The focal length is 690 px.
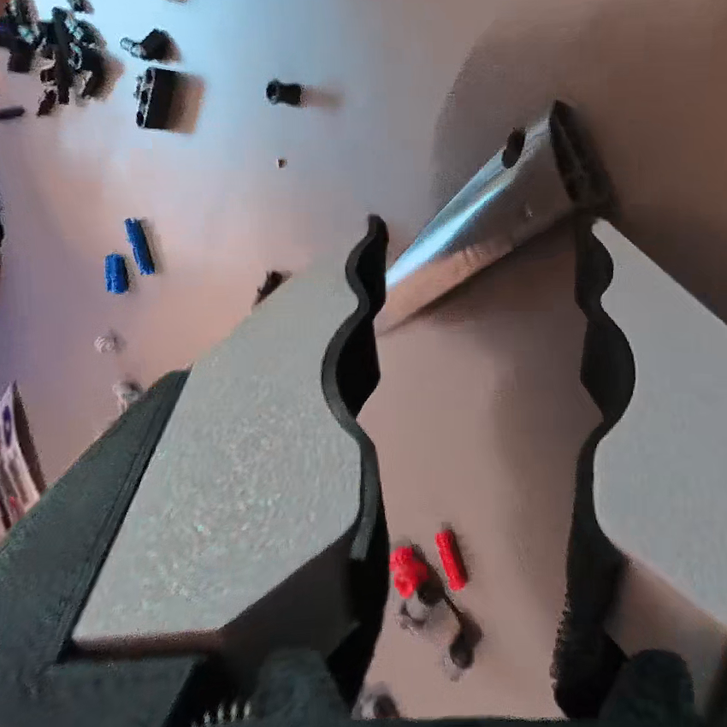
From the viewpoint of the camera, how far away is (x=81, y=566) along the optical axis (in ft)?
0.250

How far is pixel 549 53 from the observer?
14.4 cm

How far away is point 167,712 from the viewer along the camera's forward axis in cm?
6.3

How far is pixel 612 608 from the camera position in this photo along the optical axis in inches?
2.76

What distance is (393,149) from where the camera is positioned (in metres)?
0.184

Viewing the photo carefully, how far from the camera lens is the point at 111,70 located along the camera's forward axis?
0.950ft

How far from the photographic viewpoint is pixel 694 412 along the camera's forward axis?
0.265 feet
